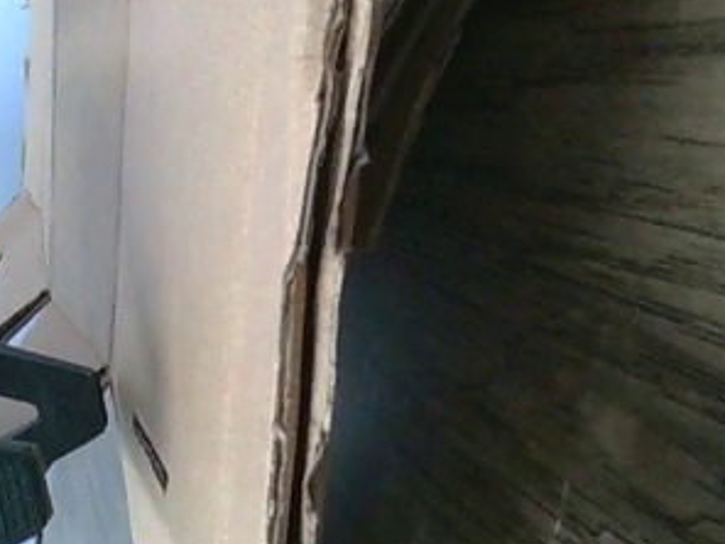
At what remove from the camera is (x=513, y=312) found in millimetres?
135

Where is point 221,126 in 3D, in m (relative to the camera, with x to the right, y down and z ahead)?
(-0.021, -0.022, 0.143)

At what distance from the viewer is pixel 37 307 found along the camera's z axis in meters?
0.271

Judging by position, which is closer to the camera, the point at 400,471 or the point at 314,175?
the point at 314,175

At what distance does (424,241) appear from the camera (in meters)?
0.165

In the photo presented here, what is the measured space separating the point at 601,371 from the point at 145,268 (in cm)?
10.6

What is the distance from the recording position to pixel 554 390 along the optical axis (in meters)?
0.123

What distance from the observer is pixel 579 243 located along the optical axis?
4.85 inches

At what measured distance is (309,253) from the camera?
9.5 cm

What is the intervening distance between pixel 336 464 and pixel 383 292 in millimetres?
36

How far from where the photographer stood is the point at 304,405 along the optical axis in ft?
0.334

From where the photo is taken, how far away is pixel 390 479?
0.162 meters

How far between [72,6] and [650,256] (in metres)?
0.192

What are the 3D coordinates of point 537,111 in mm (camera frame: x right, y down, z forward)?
(25, -23, 137)

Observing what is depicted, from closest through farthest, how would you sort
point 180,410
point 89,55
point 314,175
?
1. point 314,175
2. point 180,410
3. point 89,55

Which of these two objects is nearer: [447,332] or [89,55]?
[447,332]

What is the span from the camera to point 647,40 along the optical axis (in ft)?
0.382

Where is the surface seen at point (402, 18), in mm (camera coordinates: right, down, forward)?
(6, -40, 153)

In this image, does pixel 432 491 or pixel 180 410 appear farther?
pixel 180 410

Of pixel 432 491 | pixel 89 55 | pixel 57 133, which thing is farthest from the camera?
pixel 57 133

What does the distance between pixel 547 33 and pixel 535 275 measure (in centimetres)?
3.6

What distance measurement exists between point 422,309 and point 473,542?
42mm

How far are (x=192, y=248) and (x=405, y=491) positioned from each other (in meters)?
0.053
